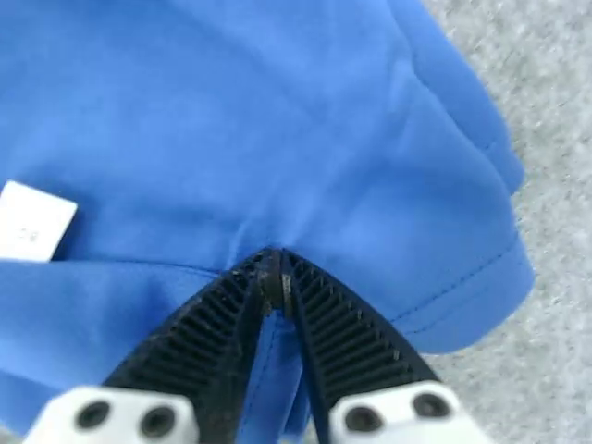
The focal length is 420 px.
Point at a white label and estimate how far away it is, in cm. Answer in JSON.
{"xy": [32, 223], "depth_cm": 12.2}
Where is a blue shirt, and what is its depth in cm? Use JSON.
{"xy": [278, 121], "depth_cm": 12.9}
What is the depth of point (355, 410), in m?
0.075
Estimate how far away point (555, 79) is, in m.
0.142
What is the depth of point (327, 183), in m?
0.135
